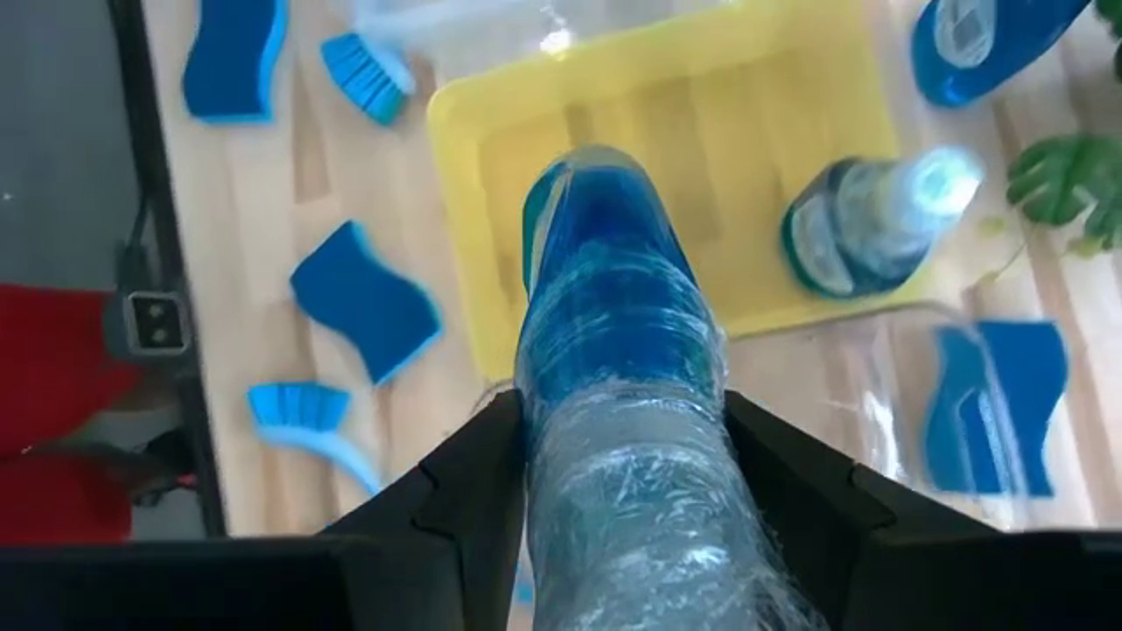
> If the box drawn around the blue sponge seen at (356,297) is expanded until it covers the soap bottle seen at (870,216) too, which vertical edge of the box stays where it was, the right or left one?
Left
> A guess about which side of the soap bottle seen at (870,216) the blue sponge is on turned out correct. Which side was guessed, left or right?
Left
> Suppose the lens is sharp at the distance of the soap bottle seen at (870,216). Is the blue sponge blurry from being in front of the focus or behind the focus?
Behind the focus
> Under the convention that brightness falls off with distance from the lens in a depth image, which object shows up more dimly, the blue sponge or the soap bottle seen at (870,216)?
The blue sponge
